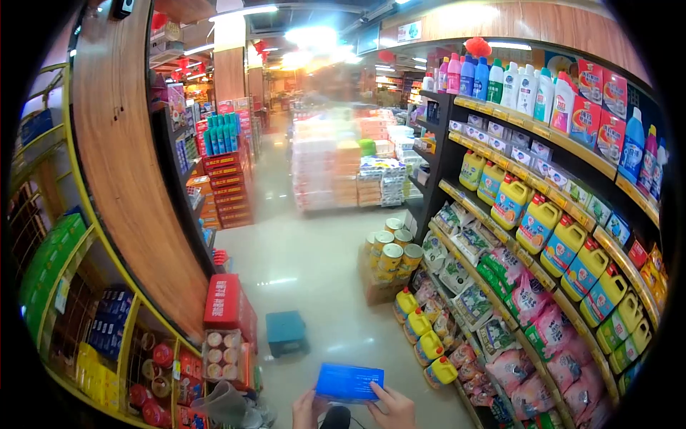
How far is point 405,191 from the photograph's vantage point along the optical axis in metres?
2.787

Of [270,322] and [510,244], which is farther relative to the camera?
[270,322]

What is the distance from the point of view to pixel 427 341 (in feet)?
3.953

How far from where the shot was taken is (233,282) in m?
1.195

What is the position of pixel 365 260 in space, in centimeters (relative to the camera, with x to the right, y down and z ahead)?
(17.6, 36.7, 172.3)

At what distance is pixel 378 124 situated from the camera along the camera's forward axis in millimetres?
2715

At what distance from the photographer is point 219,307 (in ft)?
3.377

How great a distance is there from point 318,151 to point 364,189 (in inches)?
28.30

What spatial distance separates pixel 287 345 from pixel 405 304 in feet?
2.932

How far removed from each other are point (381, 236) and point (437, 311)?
690 mm

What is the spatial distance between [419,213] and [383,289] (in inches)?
25.61

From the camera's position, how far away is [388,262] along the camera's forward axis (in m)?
1.509

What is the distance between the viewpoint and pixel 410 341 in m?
1.402

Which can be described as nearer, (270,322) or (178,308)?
(178,308)

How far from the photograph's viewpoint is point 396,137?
2.693m

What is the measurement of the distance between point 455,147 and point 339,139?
157.5 centimetres

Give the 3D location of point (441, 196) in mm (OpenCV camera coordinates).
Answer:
(627, -116, 1300)

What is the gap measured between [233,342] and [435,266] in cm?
134.3

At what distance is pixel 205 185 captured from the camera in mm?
2148

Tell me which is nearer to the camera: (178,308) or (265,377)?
(178,308)

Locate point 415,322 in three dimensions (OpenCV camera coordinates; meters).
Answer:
(0.508, 0.753, 1.350)
